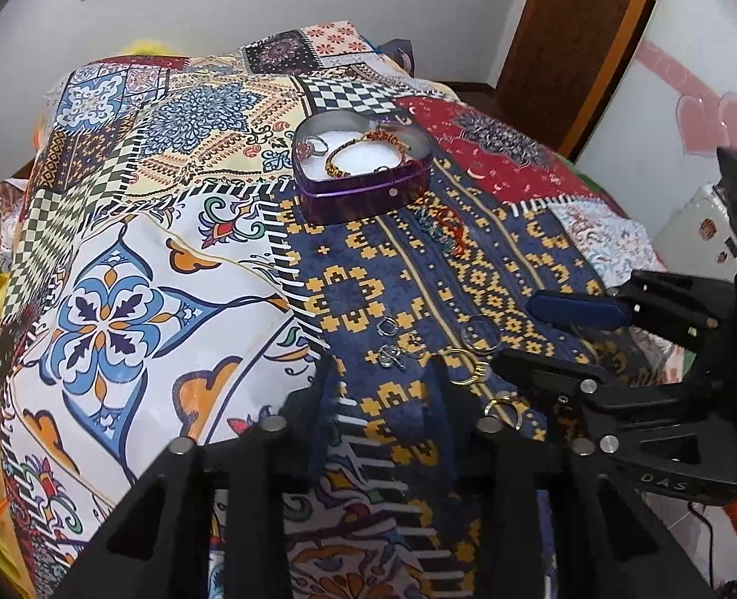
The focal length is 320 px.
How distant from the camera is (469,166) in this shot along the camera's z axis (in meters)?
0.232

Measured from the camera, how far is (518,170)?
0.235 m

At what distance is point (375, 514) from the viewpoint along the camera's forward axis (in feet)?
0.287

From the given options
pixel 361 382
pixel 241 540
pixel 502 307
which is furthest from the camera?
pixel 502 307

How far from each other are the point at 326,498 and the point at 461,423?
0.051 m

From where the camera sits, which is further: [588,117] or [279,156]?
[588,117]

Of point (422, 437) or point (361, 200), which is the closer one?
point (422, 437)

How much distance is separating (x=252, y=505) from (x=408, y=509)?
61 mm

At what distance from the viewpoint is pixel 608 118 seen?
2.373 feet

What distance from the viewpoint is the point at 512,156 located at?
0.807 ft

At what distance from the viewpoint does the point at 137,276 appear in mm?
128

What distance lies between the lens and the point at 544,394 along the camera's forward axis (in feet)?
0.369

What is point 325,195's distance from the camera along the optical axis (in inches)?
6.81

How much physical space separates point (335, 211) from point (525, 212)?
0.130 meters

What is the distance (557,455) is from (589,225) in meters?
0.203

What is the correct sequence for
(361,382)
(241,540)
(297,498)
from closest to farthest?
(241,540) < (297,498) < (361,382)

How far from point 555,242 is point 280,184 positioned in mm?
199

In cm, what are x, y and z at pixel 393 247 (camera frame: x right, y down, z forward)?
(1.4, -3.0, 18.0)

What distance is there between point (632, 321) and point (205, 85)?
0.426 m

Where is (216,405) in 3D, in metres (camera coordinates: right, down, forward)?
(-0.054, 0.038, 0.098)

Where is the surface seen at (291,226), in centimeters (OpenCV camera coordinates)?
(-4.8, -4.5, 18.9)

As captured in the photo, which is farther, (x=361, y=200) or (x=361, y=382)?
(x=361, y=200)

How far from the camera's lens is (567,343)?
146mm
